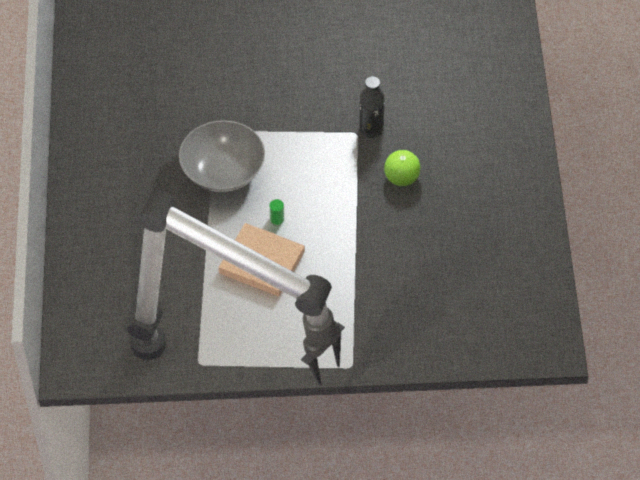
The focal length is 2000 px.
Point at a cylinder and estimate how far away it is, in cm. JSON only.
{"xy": [277, 211], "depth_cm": 421.9}
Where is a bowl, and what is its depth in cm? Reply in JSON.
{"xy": [222, 155], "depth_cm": 436.0}
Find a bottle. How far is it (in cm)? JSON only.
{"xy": [372, 109], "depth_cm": 431.1}
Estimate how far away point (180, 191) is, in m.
4.311
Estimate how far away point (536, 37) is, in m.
4.555
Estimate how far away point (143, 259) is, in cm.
378.5
